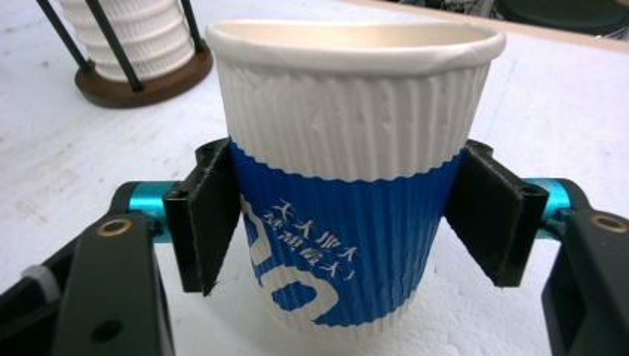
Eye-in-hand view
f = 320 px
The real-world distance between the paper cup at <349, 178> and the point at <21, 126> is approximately 27.4 centimeters.
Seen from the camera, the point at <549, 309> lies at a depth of 7.1 centimeters.
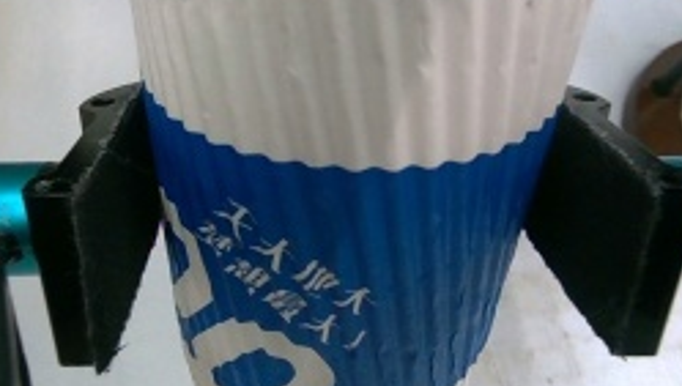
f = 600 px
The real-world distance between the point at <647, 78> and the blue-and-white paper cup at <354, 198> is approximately 21.9 centimeters.
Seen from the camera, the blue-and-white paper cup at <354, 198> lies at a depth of 7.2 centimeters.
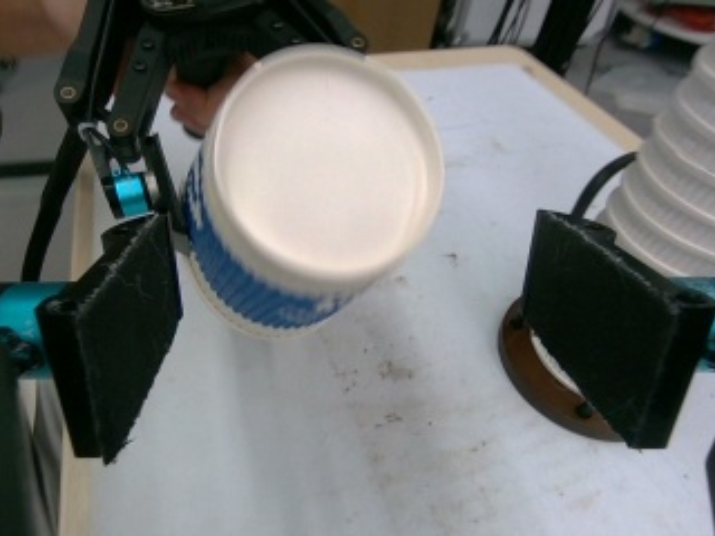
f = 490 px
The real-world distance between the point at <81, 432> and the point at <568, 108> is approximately 61.0 centimeters.
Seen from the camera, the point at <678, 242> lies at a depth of 21.3 centimeters.
